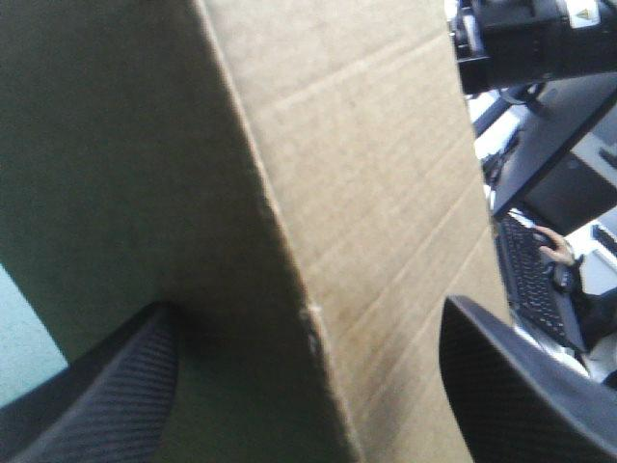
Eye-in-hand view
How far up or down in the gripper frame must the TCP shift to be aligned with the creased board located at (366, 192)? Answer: 33 millimetres up.
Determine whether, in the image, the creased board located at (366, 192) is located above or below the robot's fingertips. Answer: Above.
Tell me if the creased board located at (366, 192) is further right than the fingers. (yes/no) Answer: Yes.
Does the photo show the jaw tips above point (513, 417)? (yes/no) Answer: Yes.
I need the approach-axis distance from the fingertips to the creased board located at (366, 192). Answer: 14 millimetres.
